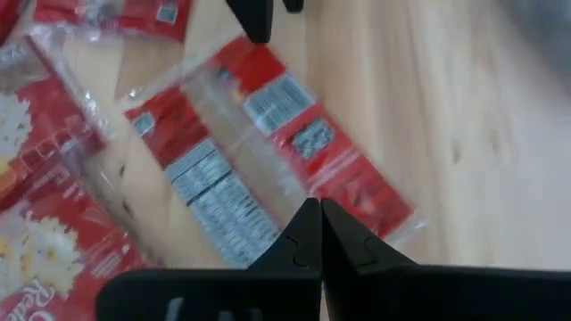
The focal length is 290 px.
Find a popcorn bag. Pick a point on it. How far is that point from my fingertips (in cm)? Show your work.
Where the fingertips would meet: at (314, 211), depth ≈ 10.9 cm
Popcorn bag: at (147, 17), depth ≈ 20.7 cm
Forward = object depth - fingertip depth = 20.7 - 10.9 = 9.8 cm
Right of the fingertips ≈ -11.2 cm
Down from the fingertips ≈ -12.3 cm
Straight-line distance = √(forward² + right² + down²) = √(9.8² + (-11.2)² + (-12.3)²) = 19.3 cm
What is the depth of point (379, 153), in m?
0.184
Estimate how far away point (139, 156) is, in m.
0.186
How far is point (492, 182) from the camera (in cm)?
17.8
